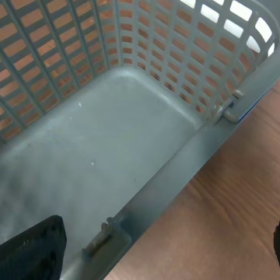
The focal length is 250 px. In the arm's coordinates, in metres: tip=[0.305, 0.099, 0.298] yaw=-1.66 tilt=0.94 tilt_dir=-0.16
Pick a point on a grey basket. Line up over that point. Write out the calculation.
Grey basket: pixel (245, 93)
Where the gripper would land: (147, 260)
Error right in the picture ≈ 0.052 m
Error up in the picture ≈ 0.091 m
Picture right, in the arm's axes = (cos(yaw), sin(yaw)) = (cos(-1.66), sin(-1.66)) = (-0.089, -0.996)
Picture up, in the arm's axes = (-sin(yaw), cos(yaw)) = (0.996, -0.089)
Move = error right · picture right + error up · picture up = 0.052 · (-0.089, -0.996) + 0.091 · (0.996, -0.089) = (0.086, -0.060) m
Goal = tip + move = (0.305, 0.099) + (0.086, -0.060) = (0.391, 0.039) m
Length of the move = √(0.086² + (-0.060)²) = 0.105 m
Lined up before moving (within 0.02 m)? 0.105 ≥ 0.02, so no
